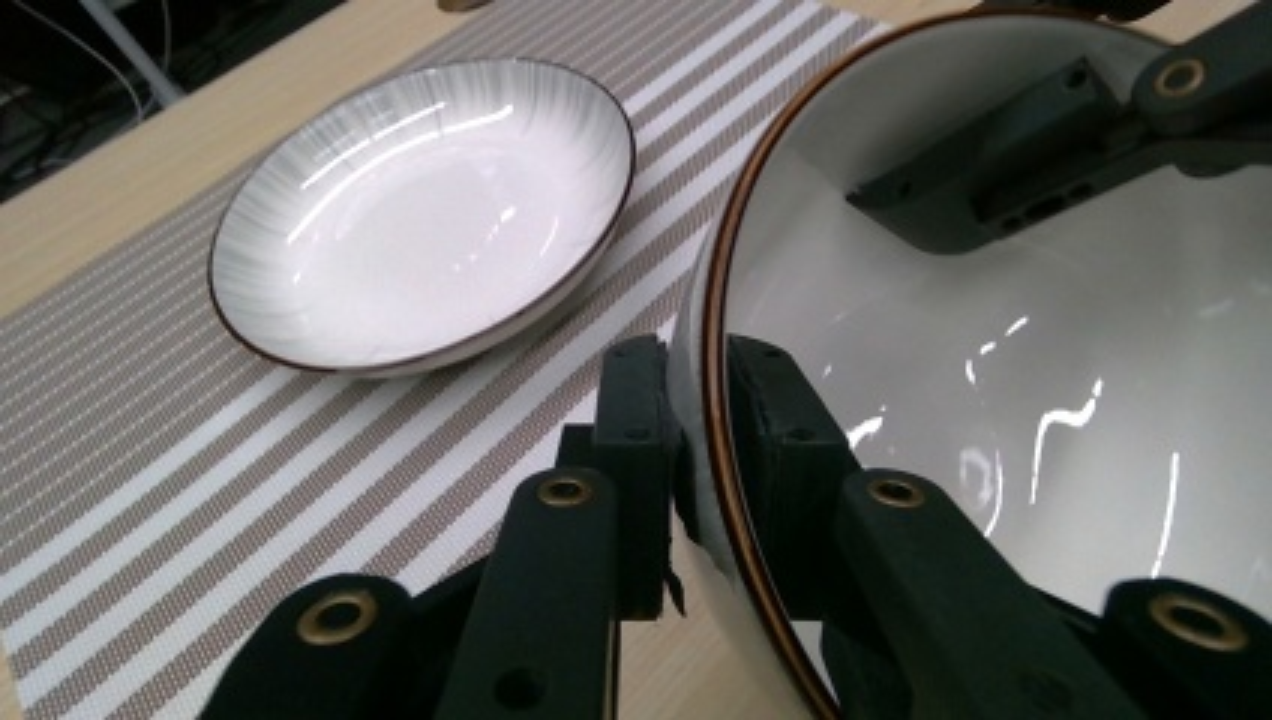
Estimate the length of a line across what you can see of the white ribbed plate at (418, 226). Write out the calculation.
Real size ≈ 17.6 cm
Edge pixels: (224, 320), (626, 119)
Apparent size = √((626 − 224)² + (320 − 119)²) = 449 px
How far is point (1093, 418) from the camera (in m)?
0.136
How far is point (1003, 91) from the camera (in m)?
0.100
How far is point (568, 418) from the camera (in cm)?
23.0
